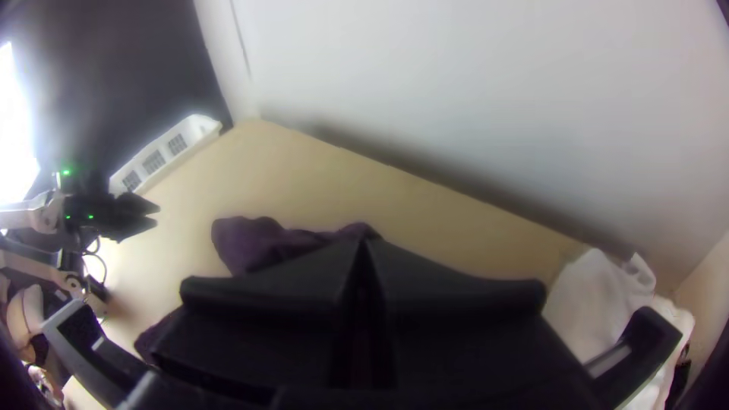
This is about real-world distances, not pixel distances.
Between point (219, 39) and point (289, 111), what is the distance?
69.5 centimetres

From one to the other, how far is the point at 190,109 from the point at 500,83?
169.1 cm

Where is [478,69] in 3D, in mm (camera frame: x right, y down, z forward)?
(227, -211, 462)

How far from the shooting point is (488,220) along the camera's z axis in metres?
0.381

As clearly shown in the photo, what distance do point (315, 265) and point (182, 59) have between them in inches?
68.82

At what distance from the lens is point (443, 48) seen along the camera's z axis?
484 millimetres

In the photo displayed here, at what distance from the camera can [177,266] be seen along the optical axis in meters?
0.366

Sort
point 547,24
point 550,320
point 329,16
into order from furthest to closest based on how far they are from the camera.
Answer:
point 329,16, point 547,24, point 550,320

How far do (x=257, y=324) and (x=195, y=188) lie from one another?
0.634 meters

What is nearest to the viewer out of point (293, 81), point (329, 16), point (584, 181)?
point (584, 181)

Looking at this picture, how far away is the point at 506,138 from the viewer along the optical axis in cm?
50.8

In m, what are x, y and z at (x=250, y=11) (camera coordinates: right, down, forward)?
(-0.461, -0.652, 0.823)

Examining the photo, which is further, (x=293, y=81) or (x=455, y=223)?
(x=293, y=81)

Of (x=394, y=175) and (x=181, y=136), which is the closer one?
(x=394, y=175)

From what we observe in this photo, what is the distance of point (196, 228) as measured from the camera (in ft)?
1.424

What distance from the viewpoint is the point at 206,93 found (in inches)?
56.51

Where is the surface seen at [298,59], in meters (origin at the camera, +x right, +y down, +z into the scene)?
(-0.229, -0.391, 0.809)

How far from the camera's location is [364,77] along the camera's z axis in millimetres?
676

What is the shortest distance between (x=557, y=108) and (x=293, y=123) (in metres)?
0.967

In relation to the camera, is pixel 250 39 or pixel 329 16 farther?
pixel 250 39

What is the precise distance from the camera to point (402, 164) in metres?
0.782

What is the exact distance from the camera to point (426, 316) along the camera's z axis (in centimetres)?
3.6

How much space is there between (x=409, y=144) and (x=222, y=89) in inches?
55.33
